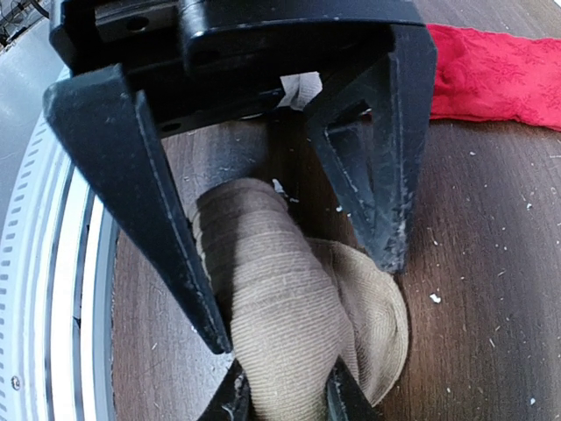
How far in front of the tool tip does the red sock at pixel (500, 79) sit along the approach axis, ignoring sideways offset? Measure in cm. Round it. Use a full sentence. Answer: Along where the gripper points, the separation between its tips and the red sock at pixel (500, 79) is 9 centimetres.
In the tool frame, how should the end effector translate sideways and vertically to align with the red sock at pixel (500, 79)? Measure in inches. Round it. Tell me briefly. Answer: You'd move 5 inches to the right and 4 inches up.
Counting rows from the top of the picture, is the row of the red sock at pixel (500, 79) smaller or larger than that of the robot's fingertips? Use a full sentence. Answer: The row number is smaller for the red sock at pixel (500, 79).
